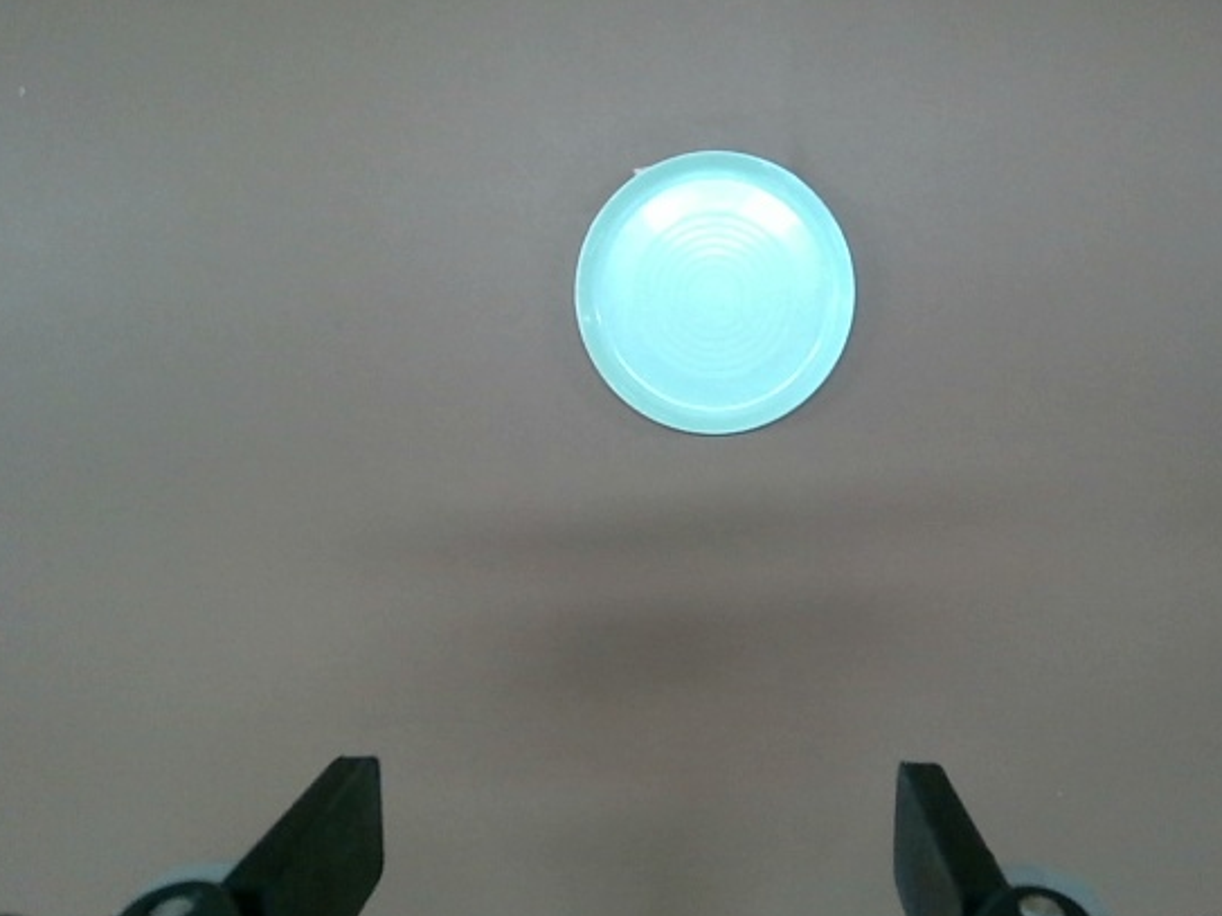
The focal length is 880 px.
Range to the green plate?

23.2 inches

I'd like to know the width of the green plate.

7.4 inches

